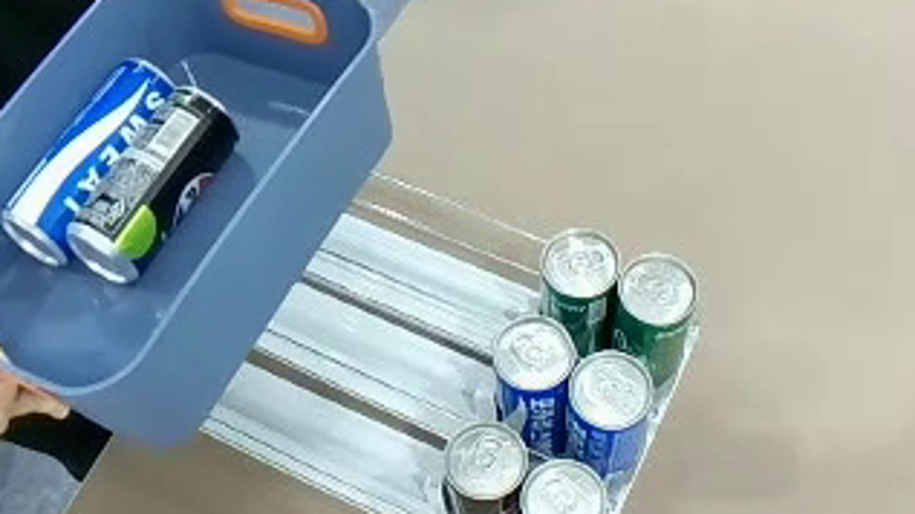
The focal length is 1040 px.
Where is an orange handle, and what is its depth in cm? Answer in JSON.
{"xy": [261, 10], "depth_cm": 66.3}
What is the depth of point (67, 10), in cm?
69.6
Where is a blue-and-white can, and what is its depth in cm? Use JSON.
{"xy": [41, 212], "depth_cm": 59.0}
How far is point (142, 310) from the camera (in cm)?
62.4
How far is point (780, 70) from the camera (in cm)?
90.8
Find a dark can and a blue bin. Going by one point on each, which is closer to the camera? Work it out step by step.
Dark can: at (163, 171), depth ≈ 60.2 cm
Blue bin: at (145, 356), depth ≈ 52.1 cm
Comparison: 52.1 < 60.2
Closer: blue bin
